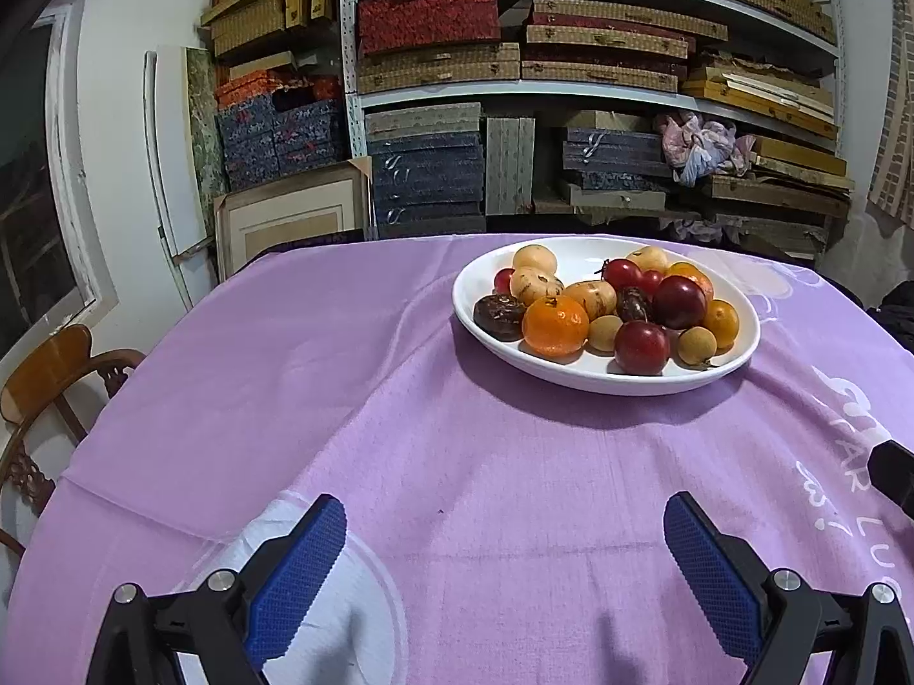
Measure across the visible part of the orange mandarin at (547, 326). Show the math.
Physical size ≈ 4.6 cm
Endpoints: (522, 322), (588, 333)
Size in pixels = sqrt((588 - 522)^2 + (333 - 322)^2) = 67 px
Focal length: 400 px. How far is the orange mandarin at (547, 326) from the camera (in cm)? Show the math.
Depth = focal length * physical size / size in pixels = 400 * 4.6 / 67 = 27.5 cm
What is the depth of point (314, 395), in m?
0.272
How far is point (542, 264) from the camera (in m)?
0.371
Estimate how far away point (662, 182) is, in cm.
120.4
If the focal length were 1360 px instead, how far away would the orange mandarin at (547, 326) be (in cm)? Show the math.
Depth = focal length * physical size / size in pixels = 1360 * 4.6 / 67 = 93.4 cm
